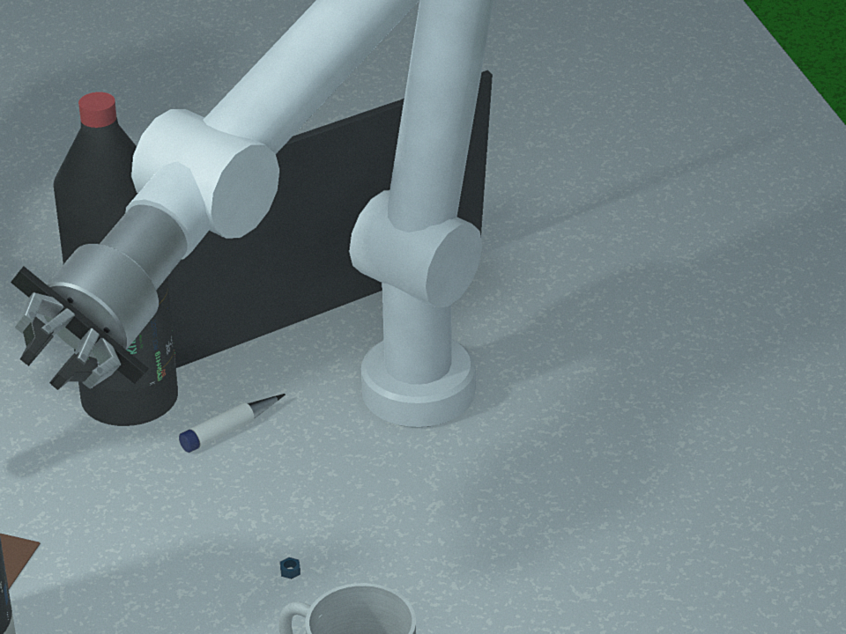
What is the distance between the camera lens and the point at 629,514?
2.010 metres

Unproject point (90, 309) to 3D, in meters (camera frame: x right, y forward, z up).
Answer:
(-0.241, 1.724, 0.005)

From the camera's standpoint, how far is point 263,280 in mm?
2169

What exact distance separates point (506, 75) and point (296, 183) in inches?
20.88

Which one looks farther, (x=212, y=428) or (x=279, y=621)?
(x=212, y=428)

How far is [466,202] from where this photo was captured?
2.260 meters

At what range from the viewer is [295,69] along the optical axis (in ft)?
6.035

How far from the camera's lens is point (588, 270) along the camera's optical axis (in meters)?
2.293

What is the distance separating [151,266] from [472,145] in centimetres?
53.3

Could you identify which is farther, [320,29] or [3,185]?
[3,185]

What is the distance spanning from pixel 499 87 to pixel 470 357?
521 mm

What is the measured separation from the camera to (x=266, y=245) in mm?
2144

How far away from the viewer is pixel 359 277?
88.19 inches

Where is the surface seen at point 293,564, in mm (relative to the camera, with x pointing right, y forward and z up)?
(-106, 1960, -205)

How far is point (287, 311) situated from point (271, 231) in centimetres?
10.5

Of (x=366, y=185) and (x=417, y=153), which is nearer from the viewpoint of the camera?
(x=417, y=153)

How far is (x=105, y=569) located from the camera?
1.964 m
